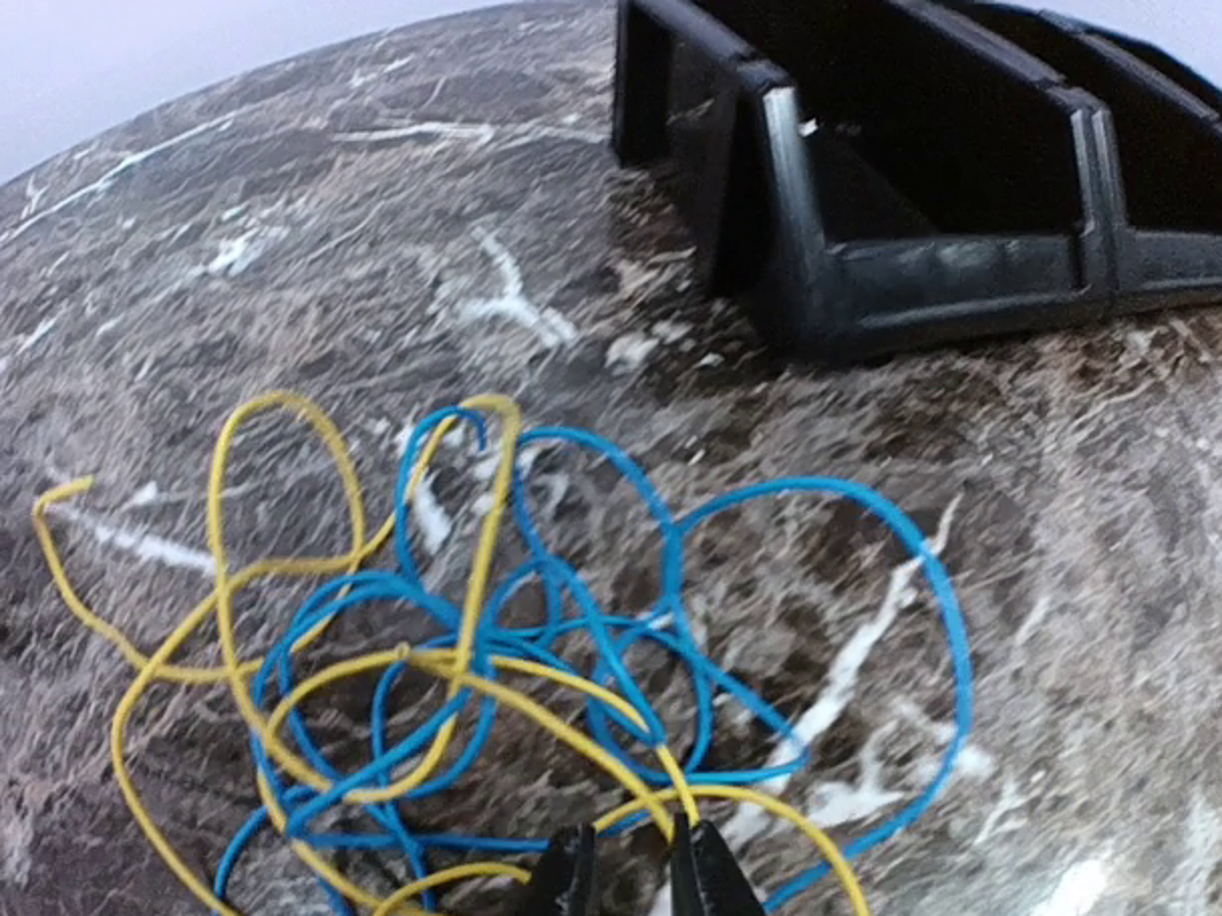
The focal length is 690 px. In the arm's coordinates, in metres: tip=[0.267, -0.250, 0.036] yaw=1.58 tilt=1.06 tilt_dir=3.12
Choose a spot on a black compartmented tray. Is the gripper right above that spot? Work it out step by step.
Black compartmented tray: pixel (902, 172)
Going straight down, the gripper lands at: (627, 869)
Gap right in the image ≈ 0.116 m
Gap up in the image ≈ 0.238 m
Image right, in the arm's axes = (cos(yaw), sin(yaw)) = (cos(1.58), sin(1.58)) = (-0.009, 1.000)
Image up, in the arm's axes = (-sin(yaw), cos(yaw)) = (-1.000, -0.009)
Move = gap right × image right + gap up × image up = 0.116 × (-0.009, 1.000) + 0.238 × (-1.000, -0.009) = (-0.239, 0.114) m
New position = tip + move = (0.267, -0.250) + (-0.239, 0.114) = (0.028, -0.136) m
Distance to move = √((-0.239)² + 0.114²) = 0.265 m
Lined up (within 0.02 m)? 0.265 ≥ 0.02, so no
